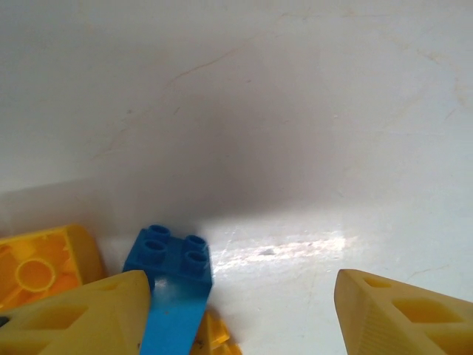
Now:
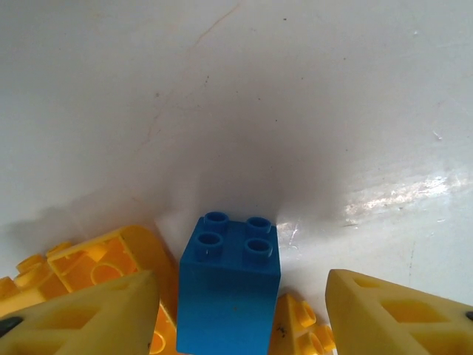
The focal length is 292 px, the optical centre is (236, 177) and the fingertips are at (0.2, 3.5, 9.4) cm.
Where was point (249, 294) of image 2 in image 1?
[183, 298]
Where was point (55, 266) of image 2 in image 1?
out of view
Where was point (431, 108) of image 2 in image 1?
[339, 171]
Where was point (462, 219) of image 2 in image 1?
[351, 259]
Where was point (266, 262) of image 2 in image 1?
[201, 272]
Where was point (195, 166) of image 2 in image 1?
[148, 180]
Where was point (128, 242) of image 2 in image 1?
[72, 240]
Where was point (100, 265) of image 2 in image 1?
[30, 260]
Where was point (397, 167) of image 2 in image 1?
[311, 212]
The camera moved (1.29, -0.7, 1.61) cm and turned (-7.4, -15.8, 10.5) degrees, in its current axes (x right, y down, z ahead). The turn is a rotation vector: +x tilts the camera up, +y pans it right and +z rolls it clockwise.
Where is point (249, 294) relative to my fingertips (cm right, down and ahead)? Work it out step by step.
In image 1: (183, 298)
Lens distortion: small
Corrected for the turn = (183, 298) rotated by (7.4, 15.8, -10.5) degrees = (283, 256)
Disparity in y = 256 − 294 = -38 px
Pixels from centre = 256 − 177 = 79 px
Depth = (focal length × move down − pixels from centre × move ahead) ÷ disparity = (292 × (-0.7) − 79 × 1.61) ÷ (-38) = (-204.4 − 127.19) ÷ (-38) = -331.59 ÷ (-38) = 8.7 cm
Right of the camera = (x − centre x) × depth ÷ focal length = (249 − 236) × 8.7 ÷ 292 = 0.4 cm
Down from the camera = (y − centre y) × depth ÷ focal length = (294 − 177) × 8.7 ÷ 292 = 3.5 cm
From the fingertips = (right, down, depth) − fingertips = (0.4, 3.5, 8.7) − (0.2, 3.5, 9.4) = (0.2, 0.0, -0.7) cm
Is that point where the fingertips would close? yes
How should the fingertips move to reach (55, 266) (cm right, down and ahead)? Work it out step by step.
In image 1: out of view, so can't triangulate
Depth ≈ 10.1 cm
Right of the camera = (x − centre x) × depth ÷ focal length = (55 − 236) × 10.1 ÷ 292 = -6.3 cm
Down from the camera = (y − centre y) × depth ÷ focal length = (266 − 177) × 10.1 ÷ 292 = 3.1 cm
From the fingertips = (right, down, depth) − fingertips = (-6.3, 3.1, 10.1) − (0.2, 3.5, 9.4) = (-6.5, -0.4, 0.7) cm
Is that point where the fingertips would close? no
